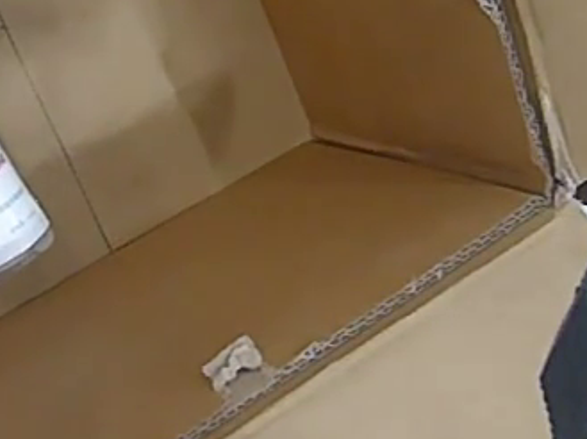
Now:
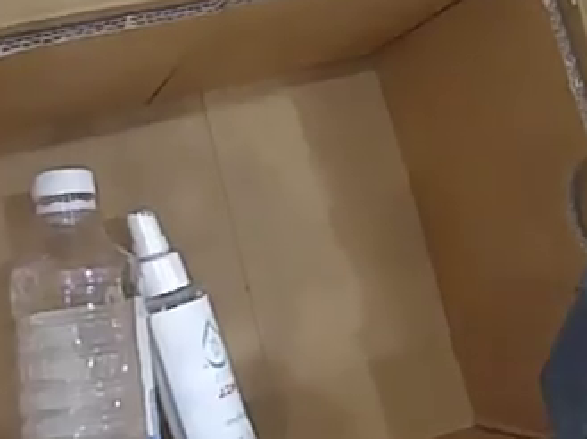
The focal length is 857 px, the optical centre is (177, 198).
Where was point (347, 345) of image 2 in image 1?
[146, 72]
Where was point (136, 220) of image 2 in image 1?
out of view
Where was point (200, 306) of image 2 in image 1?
out of view
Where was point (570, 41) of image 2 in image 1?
out of view
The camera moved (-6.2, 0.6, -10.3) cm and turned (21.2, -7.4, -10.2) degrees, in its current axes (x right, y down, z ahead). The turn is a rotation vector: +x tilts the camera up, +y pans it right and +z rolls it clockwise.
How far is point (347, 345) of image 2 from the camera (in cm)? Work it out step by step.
Match in image 1: (146, 72)
Lens distortion: small
Without the rotation = (146, 72) rotated by (-21.2, 7.4, 10.2) degrees = (252, 399)
Parallax in x = 252 - 347 = -95 px
Pixels from centre = 252 - 177 = 75 px
Depth = (focal length * move right - pixels from centre * move ahead) / parallax = (857 * (-6.2) - 75 * (-10.3)) / (-95) = (-5313.4 - (-772.5)) / (-95) = -4540.9 / (-95) = 47.8 cm
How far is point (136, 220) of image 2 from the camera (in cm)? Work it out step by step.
Match in image 1: out of view, so can't triangulate
Depth ≈ 43.5 cm
